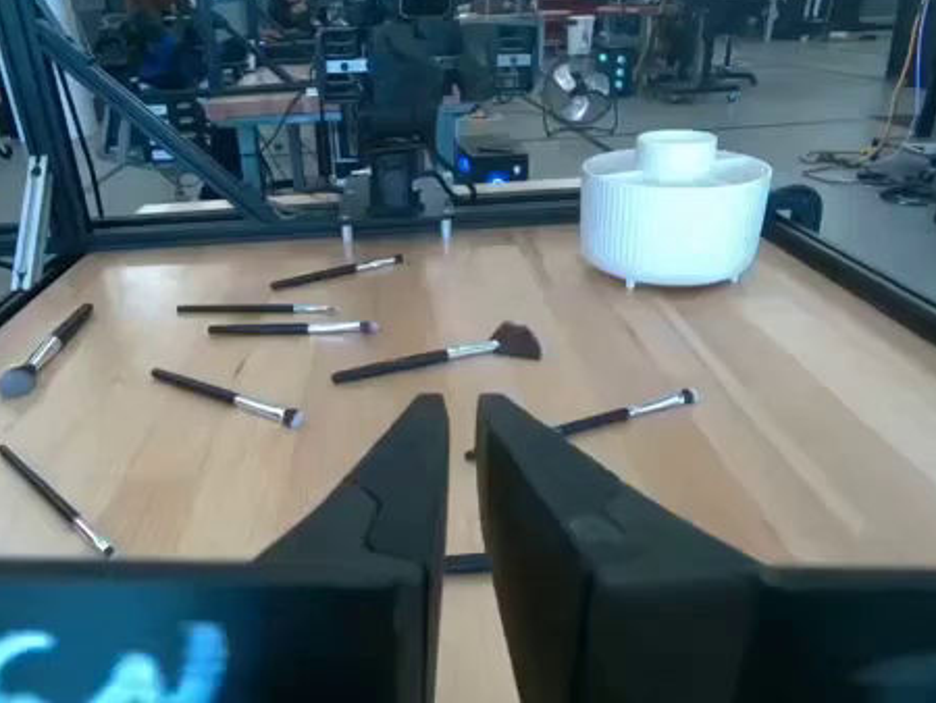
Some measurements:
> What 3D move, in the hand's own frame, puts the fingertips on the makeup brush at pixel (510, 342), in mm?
right: 74 / down: 127 / forward: 368
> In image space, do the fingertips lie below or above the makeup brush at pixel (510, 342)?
Below
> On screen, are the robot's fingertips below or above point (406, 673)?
Above
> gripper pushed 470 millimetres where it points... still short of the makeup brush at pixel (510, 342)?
Nope
